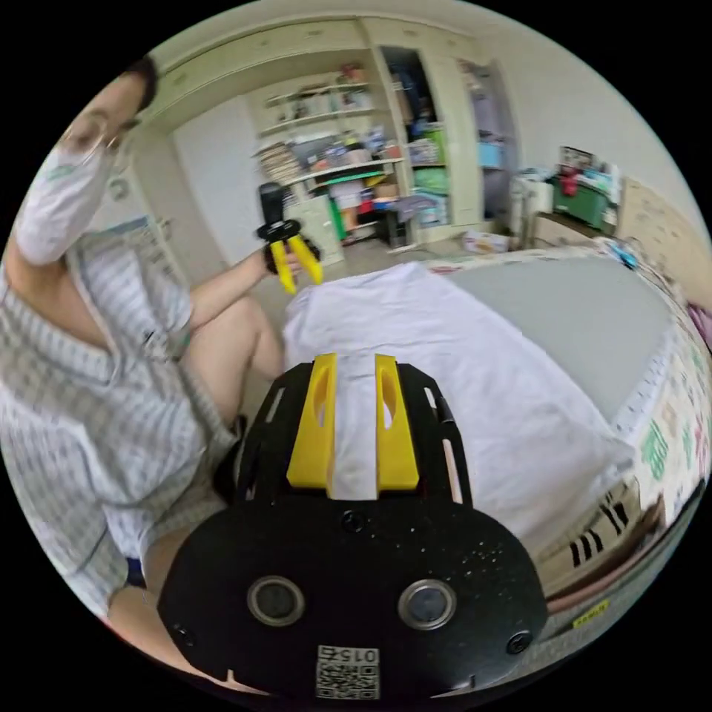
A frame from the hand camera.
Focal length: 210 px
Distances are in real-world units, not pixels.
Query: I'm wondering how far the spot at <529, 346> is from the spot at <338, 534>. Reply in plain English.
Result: Taking depth into account, the spot at <338, 534> and the spot at <529, 346> are 286 mm apart.
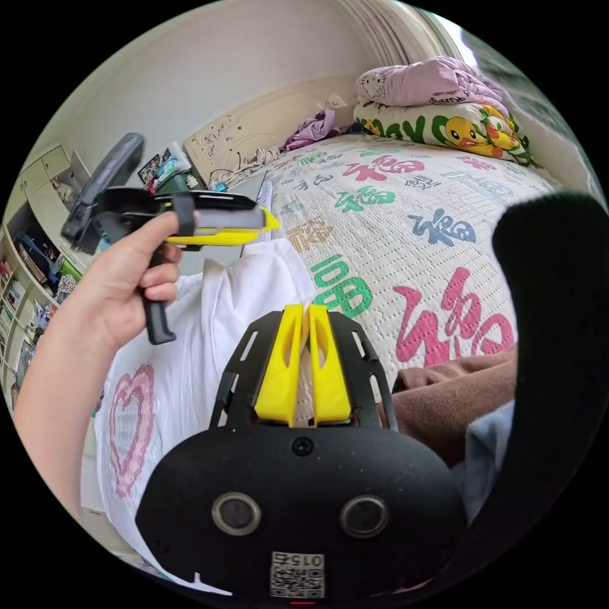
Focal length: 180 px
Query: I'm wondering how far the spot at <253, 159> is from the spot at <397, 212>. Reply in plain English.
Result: Taking depth into account, the spot at <397, 212> and the spot at <253, 159> are 1514 mm apart.
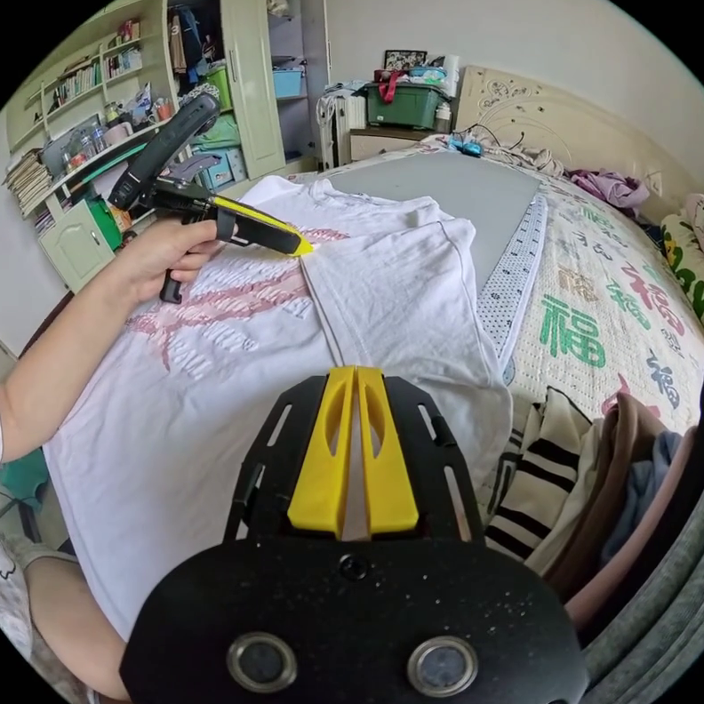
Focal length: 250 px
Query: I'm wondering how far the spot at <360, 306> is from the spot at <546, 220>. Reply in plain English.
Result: Taking depth into account, the spot at <546, 220> and the spot at <360, 306> are 580 mm apart.
